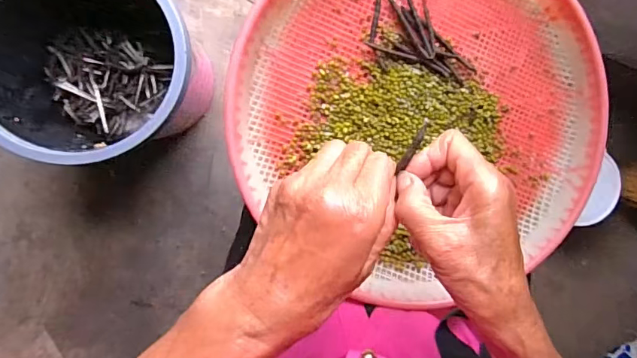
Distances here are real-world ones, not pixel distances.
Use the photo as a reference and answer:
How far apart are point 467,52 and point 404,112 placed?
91 millimetres

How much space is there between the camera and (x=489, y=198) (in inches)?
10.04

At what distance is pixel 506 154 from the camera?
1.454ft

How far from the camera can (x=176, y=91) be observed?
59.3cm

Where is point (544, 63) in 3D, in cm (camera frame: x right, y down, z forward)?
(23.5, -12.0, 43.2)

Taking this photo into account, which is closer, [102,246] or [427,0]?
[427,0]

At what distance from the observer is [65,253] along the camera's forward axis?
2.919 ft

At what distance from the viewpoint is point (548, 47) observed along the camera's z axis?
0.425 meters

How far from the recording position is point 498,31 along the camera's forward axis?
0.426 meters

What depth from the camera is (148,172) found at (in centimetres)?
86.7

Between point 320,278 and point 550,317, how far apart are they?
842 mm

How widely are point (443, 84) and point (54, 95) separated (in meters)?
0.576

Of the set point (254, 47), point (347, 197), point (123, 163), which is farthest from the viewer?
point (123, 163)

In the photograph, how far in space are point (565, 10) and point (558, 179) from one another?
17.0cm

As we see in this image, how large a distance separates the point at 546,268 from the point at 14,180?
100.1 cm

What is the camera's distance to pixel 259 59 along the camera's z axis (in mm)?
422

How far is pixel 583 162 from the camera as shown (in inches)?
16.34

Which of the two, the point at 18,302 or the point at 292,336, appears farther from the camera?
the point at 18,302

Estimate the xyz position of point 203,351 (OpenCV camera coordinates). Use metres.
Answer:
(-0.058, 0.091, 0.264)

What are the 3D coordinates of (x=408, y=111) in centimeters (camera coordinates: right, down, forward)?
(8.9, -6.5, 42.7)

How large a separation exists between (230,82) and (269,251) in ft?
0.581

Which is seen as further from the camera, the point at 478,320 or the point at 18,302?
the point at 18,302

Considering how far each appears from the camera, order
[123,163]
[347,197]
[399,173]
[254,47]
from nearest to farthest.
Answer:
[347,197] → [399,173] → [254,47] → [123,163]
